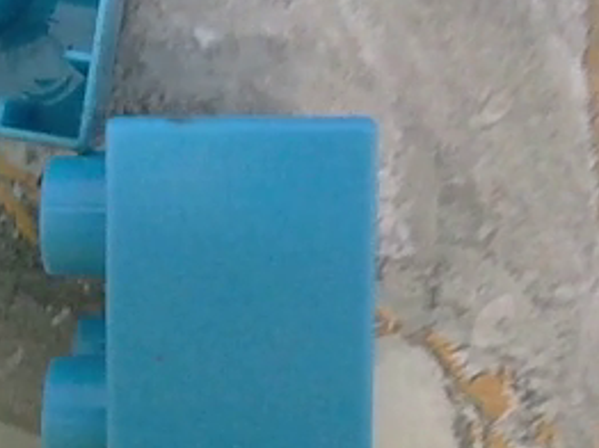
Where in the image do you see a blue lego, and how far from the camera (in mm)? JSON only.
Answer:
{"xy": [234, 312], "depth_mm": 63}

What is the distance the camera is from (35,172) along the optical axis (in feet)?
0.312

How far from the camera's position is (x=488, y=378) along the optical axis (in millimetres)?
105

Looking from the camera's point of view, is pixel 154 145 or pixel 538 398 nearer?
pixel 154 145

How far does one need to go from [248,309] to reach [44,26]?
1.83 inches

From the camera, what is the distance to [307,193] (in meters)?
0.063

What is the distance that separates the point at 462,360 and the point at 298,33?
41 mm

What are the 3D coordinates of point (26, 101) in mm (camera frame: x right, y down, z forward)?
(-29, -13, 92)

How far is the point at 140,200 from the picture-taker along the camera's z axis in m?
0.061

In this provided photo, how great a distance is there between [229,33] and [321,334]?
0.045m

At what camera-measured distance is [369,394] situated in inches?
2.56

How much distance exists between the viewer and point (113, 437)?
0.204 feet

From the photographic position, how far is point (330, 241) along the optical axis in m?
0.063

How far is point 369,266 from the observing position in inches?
2.52

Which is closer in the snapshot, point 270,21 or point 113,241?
point 113,241

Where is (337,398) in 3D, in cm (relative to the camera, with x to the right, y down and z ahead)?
(0.2, 1.2, 6.4)

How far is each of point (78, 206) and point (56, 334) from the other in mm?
36
